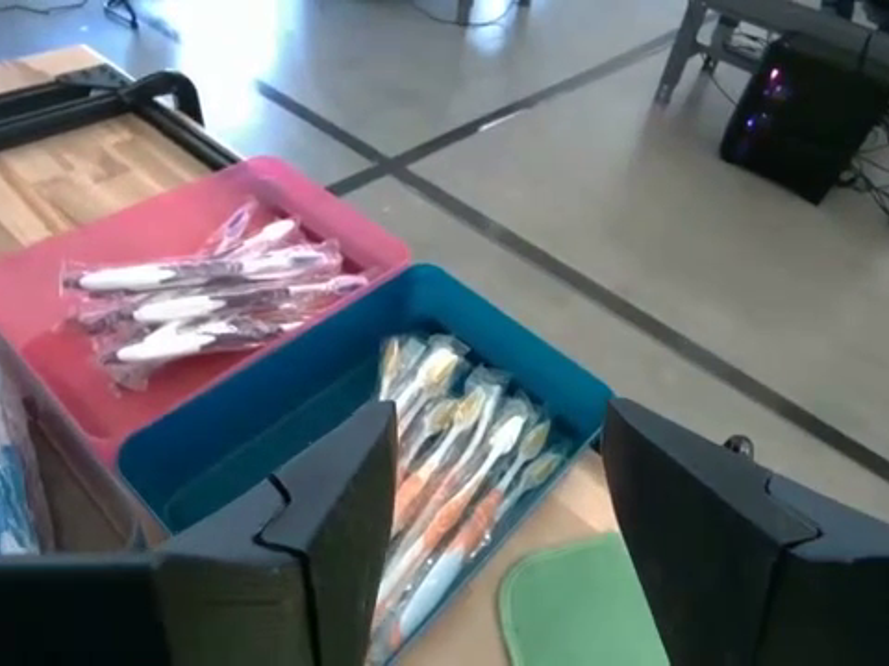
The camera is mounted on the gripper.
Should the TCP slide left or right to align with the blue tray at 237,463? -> left
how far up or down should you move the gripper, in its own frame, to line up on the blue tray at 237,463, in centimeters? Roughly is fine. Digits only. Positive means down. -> 17
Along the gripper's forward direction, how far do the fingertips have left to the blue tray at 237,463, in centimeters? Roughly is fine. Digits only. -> 25
